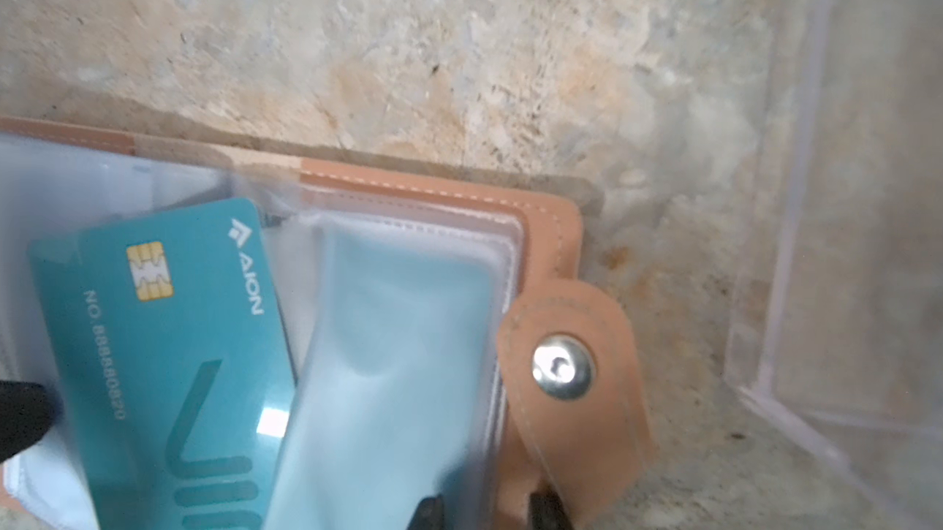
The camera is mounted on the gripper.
Tool tip moves 7.6 centimetres along its heading. Still short of the teal credit card at (157, 299) afterwards?
No
How far to the left or right of where the gripper is pointing is the teal credit card at (157, 299) in centimetres?
7.8 to the left
In the wrist camera image, does the gripper need to move up or down to point straight at the teal credit card at (157, 299)?
up
